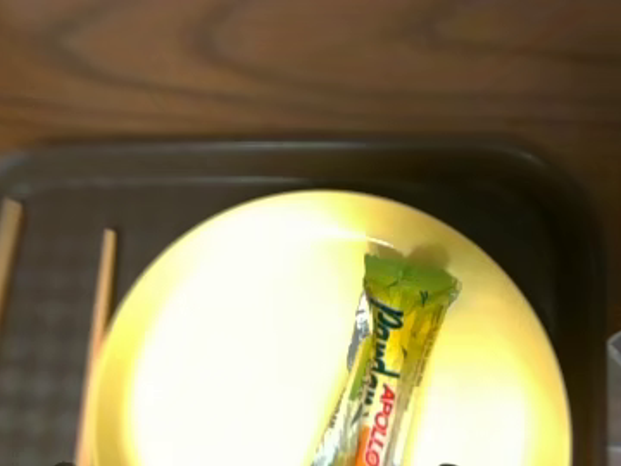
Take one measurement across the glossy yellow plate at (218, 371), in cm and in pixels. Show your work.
Physical size ≈ 18.5 cm
Opposite edges: (88, 405), (566, 405)
Size in pixels = 566 − 88 = 478 px
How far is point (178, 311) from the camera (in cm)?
24.8
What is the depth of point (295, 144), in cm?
25.5
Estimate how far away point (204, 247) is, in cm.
24.3
